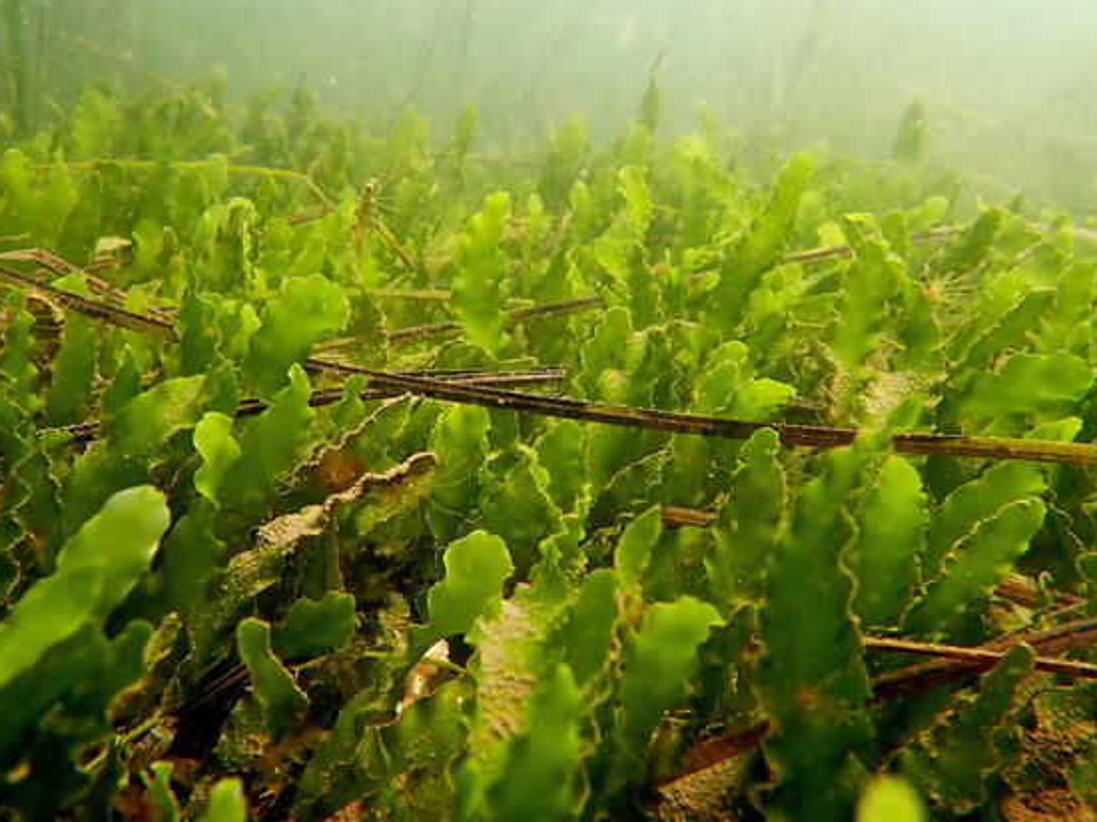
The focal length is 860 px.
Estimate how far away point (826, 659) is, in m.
0.170
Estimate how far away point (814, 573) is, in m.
0.168
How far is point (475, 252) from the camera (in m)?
0.307
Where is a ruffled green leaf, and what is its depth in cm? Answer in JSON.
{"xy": [748, 523], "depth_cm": 20.3}
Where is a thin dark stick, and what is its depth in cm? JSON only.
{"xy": [248, 410], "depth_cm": 25.9}
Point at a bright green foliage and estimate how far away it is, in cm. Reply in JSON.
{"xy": [655, 679], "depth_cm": 17.6}
